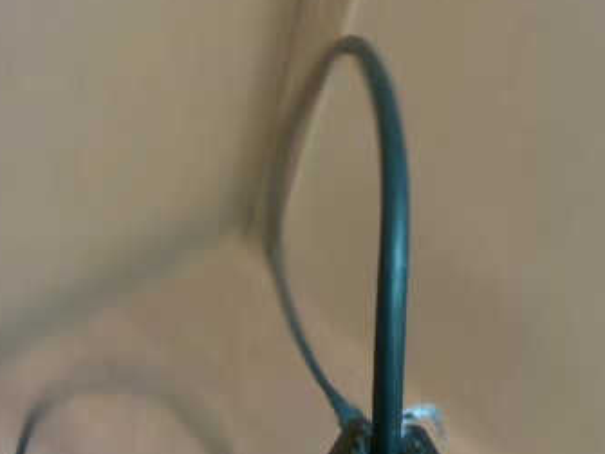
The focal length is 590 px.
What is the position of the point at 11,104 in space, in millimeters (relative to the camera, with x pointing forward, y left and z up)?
(396, 177, 76)

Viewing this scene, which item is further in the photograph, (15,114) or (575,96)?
(15,114)

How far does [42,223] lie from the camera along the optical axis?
481mm

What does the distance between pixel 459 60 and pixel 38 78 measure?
0.28m

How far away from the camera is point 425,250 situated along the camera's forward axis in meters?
0.51

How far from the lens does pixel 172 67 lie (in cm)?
47.4

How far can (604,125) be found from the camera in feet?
1.17

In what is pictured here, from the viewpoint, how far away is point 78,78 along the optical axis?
0.42m

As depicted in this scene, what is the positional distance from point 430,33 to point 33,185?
305mm

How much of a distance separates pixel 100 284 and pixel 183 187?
119 mm

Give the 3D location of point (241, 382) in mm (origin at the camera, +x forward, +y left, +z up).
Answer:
(535, 52, -139)

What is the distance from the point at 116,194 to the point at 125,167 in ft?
0.09

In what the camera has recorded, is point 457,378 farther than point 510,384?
Yes

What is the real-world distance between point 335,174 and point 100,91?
20.9 cm

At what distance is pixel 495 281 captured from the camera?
0.47m

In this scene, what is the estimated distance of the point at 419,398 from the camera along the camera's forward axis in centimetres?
55.4

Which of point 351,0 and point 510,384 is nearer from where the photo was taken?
point 351,0

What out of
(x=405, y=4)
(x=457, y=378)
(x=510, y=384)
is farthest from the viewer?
(x=457, y=378)

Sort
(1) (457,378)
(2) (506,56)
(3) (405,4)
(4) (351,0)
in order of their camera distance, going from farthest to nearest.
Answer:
(1) (457,378), (4) (351,0), (3) (405,4), (2) (506,56)

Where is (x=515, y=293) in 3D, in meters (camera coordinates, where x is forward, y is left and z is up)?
(0.457, -0.174, -0.054)

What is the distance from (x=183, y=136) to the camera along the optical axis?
53.6 cm

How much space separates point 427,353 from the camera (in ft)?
1.83

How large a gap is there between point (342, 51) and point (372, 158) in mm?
93
